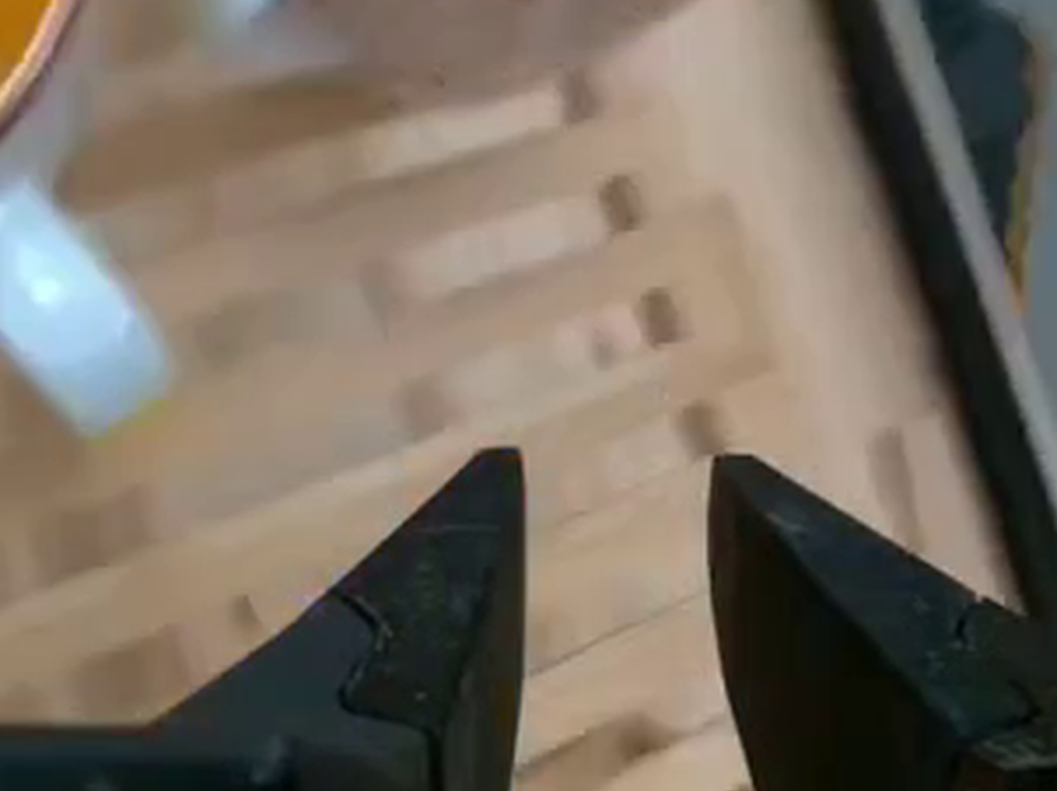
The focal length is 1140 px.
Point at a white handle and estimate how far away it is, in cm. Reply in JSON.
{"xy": [15, 264], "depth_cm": 13.3}
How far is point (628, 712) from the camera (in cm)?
24.1
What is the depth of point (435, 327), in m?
0.24
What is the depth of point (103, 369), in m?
0.14
